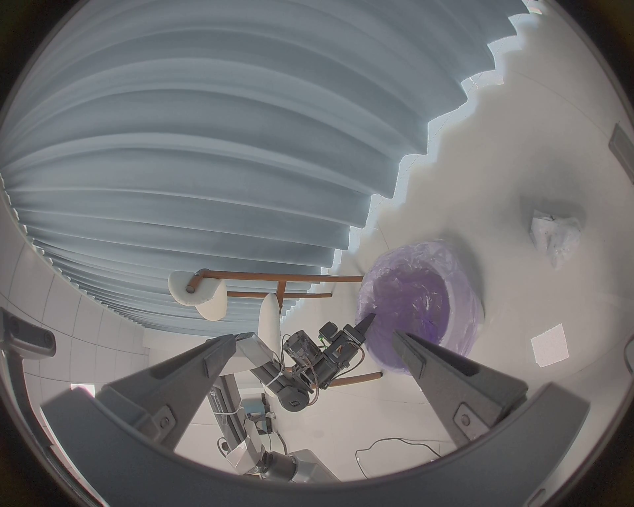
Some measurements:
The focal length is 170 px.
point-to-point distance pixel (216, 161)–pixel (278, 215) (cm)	33
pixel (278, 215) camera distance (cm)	73
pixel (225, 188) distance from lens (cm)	52
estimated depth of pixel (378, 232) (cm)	71
